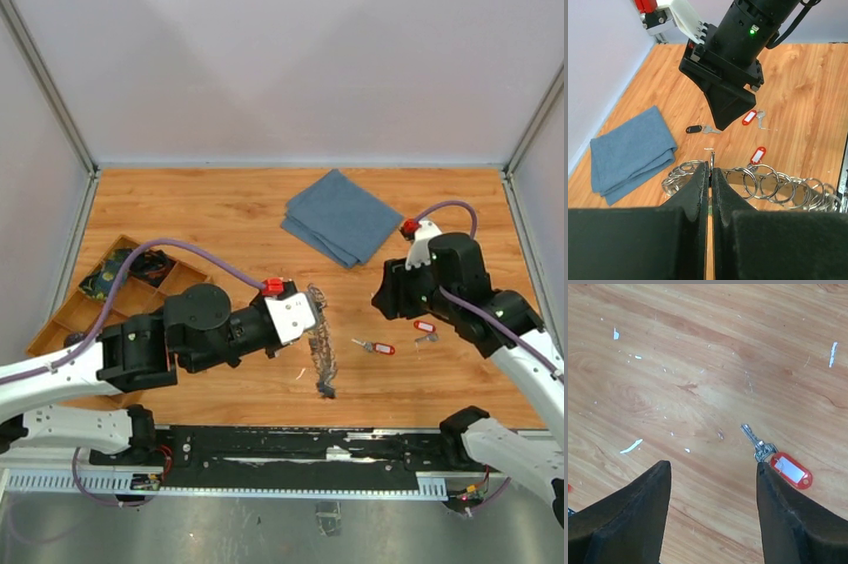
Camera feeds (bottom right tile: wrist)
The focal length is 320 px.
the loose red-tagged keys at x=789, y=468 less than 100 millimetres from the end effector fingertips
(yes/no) No
